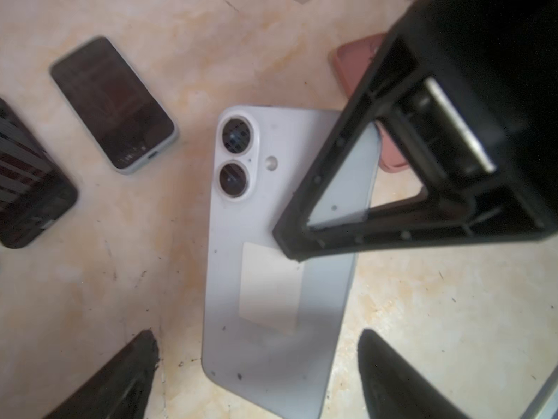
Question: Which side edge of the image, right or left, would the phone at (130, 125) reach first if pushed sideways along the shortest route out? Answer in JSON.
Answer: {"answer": "left"}

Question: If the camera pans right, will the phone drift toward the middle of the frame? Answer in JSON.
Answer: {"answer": "no"}

